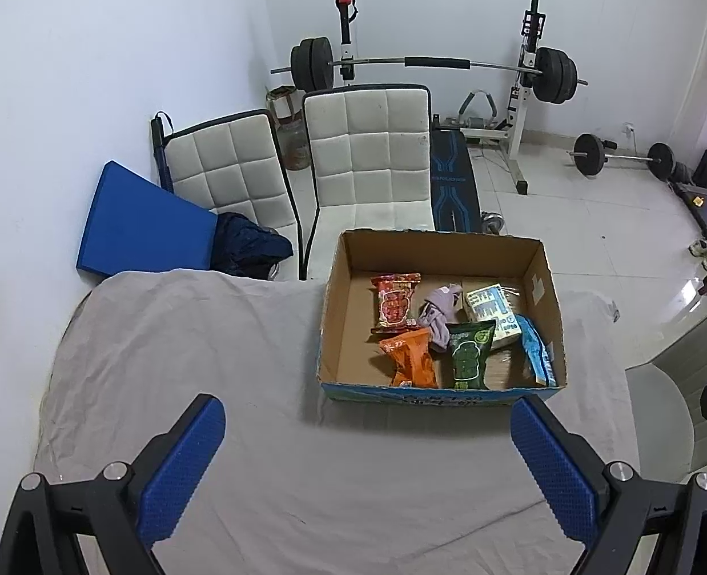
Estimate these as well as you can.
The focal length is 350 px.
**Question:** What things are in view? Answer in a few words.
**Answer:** Cardboard box, packets, lilac cloth, grey sheet, chairs, barbells, gripper jaws

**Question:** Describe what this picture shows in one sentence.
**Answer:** An open cardboard box holding colourful packets and a lilac cloth sits on a grey-sheeted surface between two robot gripper jaws, with chairs and barbells in the room behind it.

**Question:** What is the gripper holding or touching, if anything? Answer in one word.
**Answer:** Nothing

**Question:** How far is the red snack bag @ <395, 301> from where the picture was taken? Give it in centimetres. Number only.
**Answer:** 55.2

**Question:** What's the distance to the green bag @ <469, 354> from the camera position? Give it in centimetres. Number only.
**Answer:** 46.2

